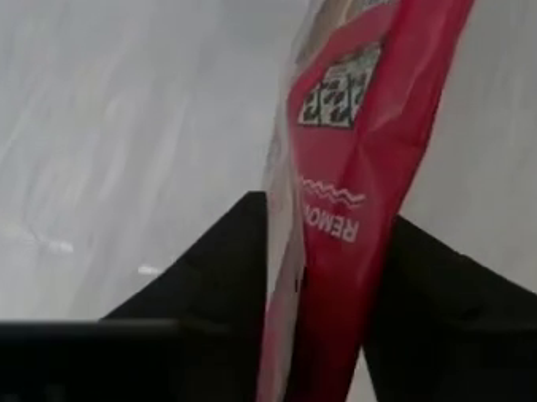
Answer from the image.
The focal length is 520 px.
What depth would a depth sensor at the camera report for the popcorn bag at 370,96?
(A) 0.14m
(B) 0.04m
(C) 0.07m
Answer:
C
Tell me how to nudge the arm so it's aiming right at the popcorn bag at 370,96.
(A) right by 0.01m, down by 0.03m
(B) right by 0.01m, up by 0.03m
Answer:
B
